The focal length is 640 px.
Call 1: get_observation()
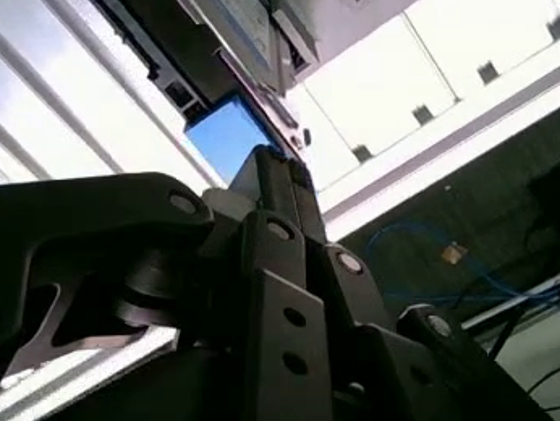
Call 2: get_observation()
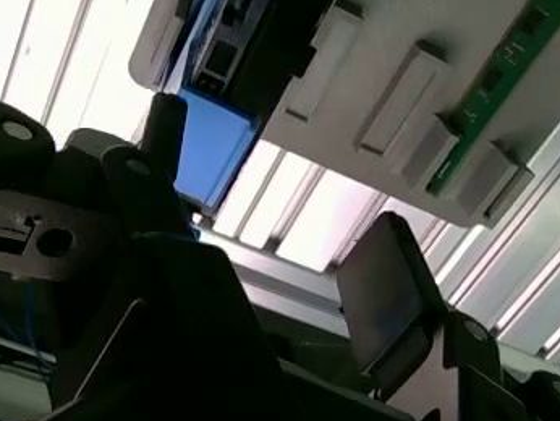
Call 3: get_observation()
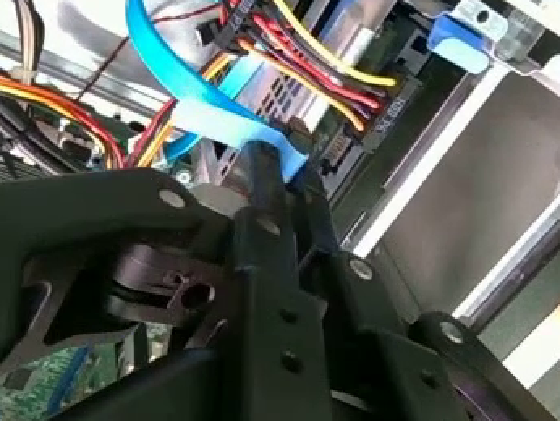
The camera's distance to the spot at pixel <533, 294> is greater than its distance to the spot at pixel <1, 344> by 5.9 inches.
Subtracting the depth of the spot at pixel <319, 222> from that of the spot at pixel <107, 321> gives -1.2 inches.
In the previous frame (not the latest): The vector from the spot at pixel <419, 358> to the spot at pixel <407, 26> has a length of 8.4 inches.
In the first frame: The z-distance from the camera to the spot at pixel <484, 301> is 57.7 inches.
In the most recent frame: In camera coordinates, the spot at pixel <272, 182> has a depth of 5.6 inches.
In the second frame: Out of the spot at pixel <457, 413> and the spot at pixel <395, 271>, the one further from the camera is the spot at pixel <395, 271>.
